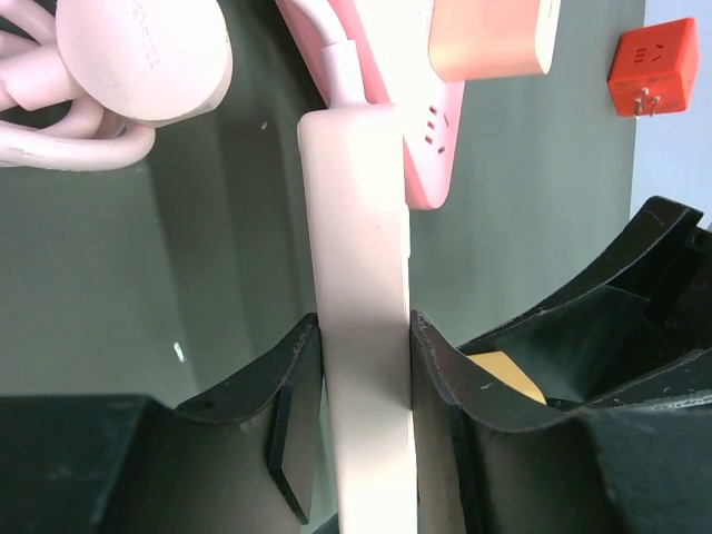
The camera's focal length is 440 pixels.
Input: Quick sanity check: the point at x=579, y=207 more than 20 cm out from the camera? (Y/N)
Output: Y
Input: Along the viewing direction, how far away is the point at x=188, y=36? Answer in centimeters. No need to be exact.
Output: about 9 cm
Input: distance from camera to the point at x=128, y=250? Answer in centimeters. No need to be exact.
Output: about 14 cm
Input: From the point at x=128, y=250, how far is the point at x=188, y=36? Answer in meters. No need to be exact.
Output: about 0.07 m
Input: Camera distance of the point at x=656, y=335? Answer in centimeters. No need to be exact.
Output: about 18 cm
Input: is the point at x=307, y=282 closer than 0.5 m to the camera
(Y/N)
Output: Y
